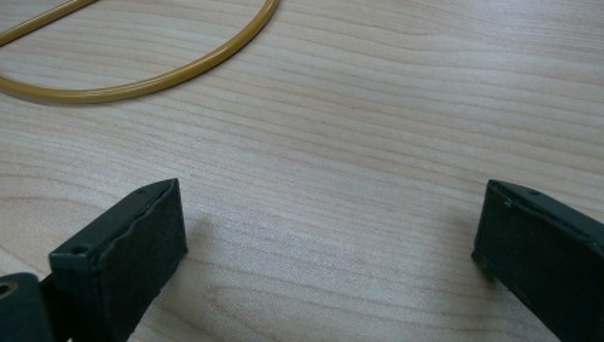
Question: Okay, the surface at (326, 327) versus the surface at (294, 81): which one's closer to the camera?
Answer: The surface at (326, 327)

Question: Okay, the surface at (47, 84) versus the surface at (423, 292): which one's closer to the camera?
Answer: The surface at (423, 292)

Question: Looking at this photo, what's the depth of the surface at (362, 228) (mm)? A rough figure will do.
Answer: 124 mm

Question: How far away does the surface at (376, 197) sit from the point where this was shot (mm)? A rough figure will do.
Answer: 129 mm

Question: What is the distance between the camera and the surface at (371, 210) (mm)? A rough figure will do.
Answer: 127 mm

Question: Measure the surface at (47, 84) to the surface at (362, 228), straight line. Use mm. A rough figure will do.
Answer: 179 mm

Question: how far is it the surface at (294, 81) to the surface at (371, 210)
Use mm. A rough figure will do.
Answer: 76 mm

